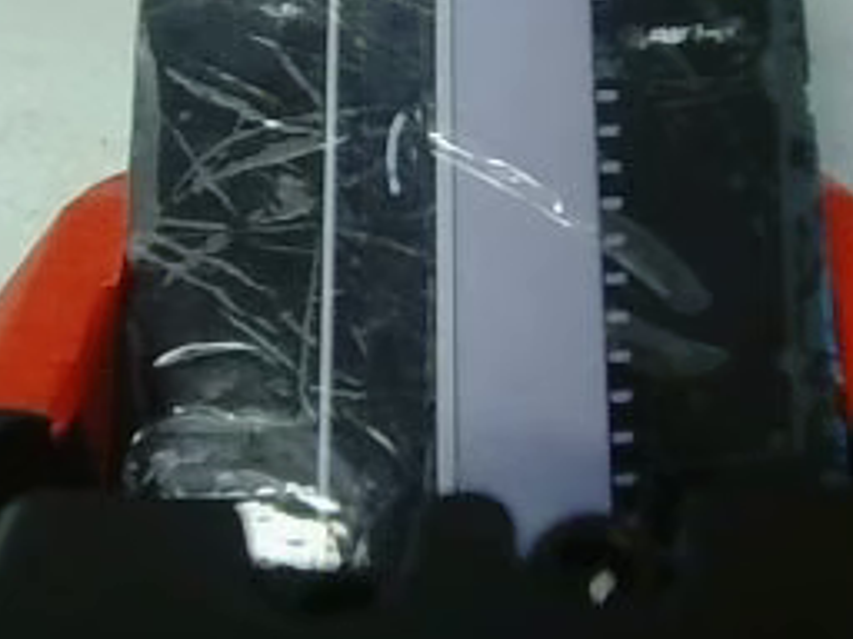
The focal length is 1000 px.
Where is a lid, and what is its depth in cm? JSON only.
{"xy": [461, 41], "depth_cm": 10.0}
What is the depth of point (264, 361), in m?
0.09
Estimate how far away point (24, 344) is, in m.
0.09
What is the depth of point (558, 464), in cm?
8.9
